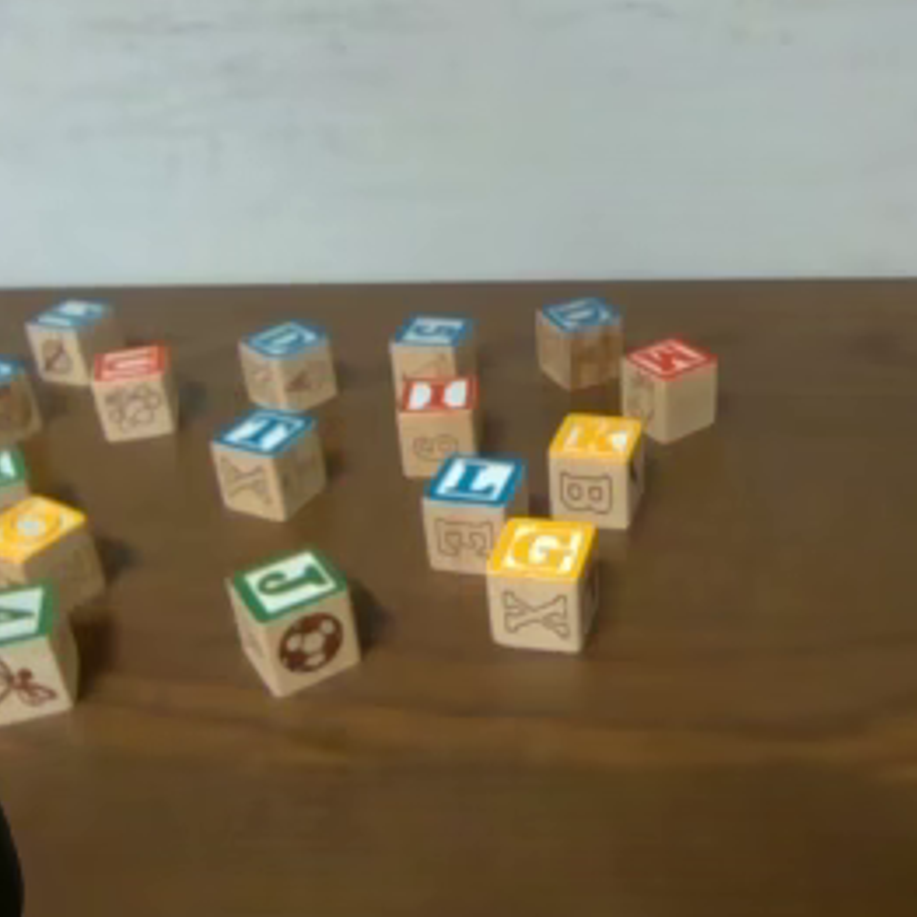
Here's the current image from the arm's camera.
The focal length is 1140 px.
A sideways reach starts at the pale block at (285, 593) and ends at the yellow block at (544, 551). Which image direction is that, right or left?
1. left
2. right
2. right
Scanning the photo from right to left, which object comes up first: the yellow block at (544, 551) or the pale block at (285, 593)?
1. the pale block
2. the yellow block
2. the yellow block
